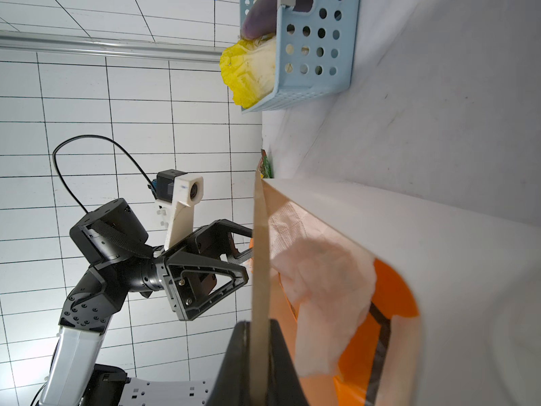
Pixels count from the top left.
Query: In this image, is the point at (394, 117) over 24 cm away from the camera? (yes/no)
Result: No.
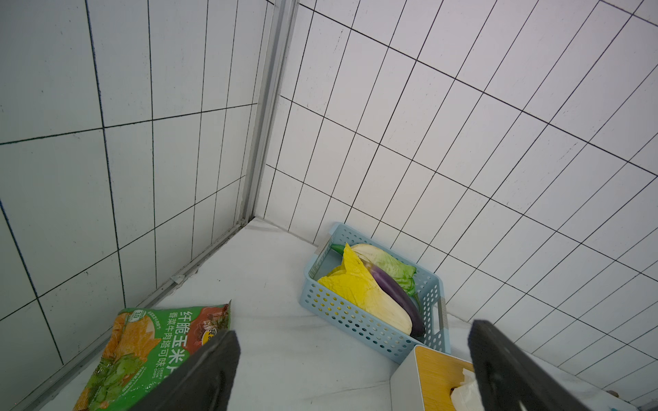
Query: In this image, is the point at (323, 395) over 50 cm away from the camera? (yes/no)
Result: No.
